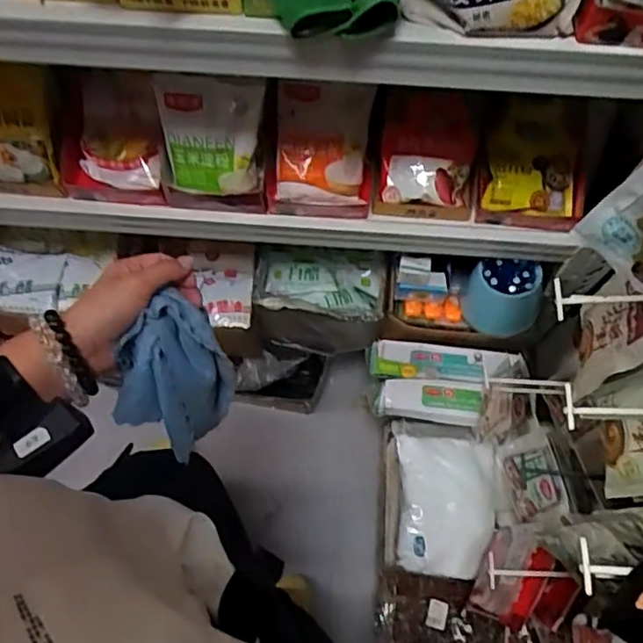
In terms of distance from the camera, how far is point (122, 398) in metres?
0.484

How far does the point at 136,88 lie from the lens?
99.7 centimetres

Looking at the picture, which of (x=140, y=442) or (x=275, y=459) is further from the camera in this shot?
(x=275, y=459)

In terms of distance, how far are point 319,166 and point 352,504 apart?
757 millimetres

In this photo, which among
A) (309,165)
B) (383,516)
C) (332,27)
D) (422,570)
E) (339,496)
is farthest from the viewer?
(339,496)

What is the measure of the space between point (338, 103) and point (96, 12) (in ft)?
1.197

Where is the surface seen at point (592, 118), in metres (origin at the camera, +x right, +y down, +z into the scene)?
(0.385, -0.289, 0.898)

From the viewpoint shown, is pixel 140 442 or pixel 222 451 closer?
pixel 140 442

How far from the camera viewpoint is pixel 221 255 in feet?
4.251

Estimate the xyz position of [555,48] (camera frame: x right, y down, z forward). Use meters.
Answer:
(0.223, -0.260, 0.603)

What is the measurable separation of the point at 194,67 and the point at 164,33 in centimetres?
4.5

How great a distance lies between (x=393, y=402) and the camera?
3.601 ft

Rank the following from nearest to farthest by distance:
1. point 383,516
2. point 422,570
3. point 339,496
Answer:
1. point 422,570
2. point 383,516
3. point 339,496

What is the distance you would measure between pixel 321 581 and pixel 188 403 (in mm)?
917

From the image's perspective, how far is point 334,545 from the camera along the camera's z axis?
1.319 m

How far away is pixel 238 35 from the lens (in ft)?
2.003

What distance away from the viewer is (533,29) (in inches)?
23.29

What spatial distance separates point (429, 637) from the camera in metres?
1.020

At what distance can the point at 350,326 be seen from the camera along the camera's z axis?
1.134 meters

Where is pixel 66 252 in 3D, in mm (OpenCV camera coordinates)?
(-482, -130, 1194)

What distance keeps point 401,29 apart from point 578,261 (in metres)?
0.560

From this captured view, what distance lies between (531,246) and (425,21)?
1.529 ft

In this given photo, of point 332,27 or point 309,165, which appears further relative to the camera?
point 309,165
